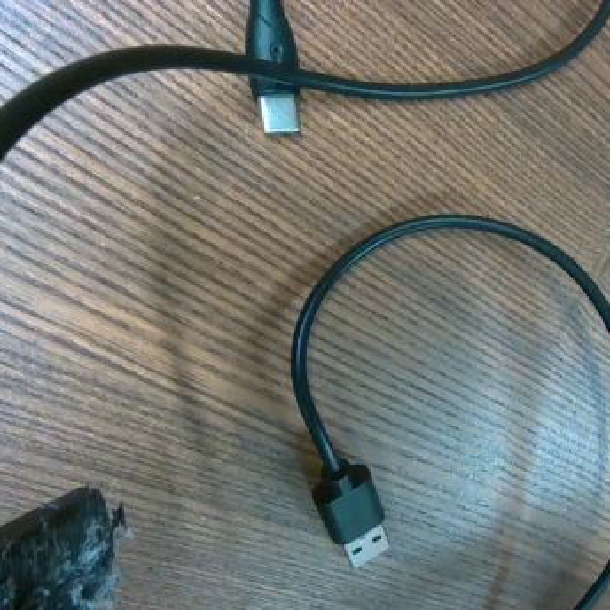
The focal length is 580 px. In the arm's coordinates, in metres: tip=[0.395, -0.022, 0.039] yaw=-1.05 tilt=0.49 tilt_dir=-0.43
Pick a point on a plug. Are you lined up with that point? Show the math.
Plug: pixel (346, 497)
Spot straight below the gripper: (309, 428)
Offset right in the picture ≈ 0.008 m
Offset up in the picture ≈ -0.018 m
Picture right, in the arm's axes = (cos(yaw), sin(yaw)) = (cos(-1.05), sin(-1.05)) = (0.498, -0.867)
Picture up, in the arm's axes = (-sin(yaw), cos(yaw)) = (0.867, 0.498)
Move = offset right * picture right + offset up * picture up = 0.008 * (0.498, -0.867) + (-0.018) * (0.867, 0.498) = (-0.012, -0.016) m
Goal = tip + move = (0.395, -0.022) + (-0.012, -0.016) = (0.383, -0.038) m
Distance to move = sqrt((-0.012)^2 + (-0.016)^2) = 0.02000 m
Lined up (within 0.02 m)? 0.02000 >= 0.02, so no
